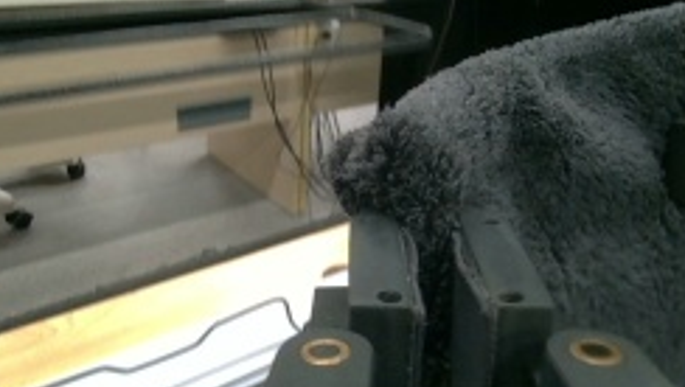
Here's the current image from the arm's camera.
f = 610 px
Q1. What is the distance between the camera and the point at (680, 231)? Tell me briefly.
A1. Depth: 16.5 centimetres.

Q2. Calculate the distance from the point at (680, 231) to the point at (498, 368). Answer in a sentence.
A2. I get 12.2 centimetres.

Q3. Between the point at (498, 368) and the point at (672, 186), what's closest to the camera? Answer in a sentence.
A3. I'd say the point at (498, 368).

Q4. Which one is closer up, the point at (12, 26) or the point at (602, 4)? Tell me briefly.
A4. The point at (12, 26), by the look of it.

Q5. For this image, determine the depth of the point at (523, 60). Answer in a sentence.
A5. It's about 15.2 centimetres away.

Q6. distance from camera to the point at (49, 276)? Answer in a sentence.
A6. I'd say 151.7 centimetres.

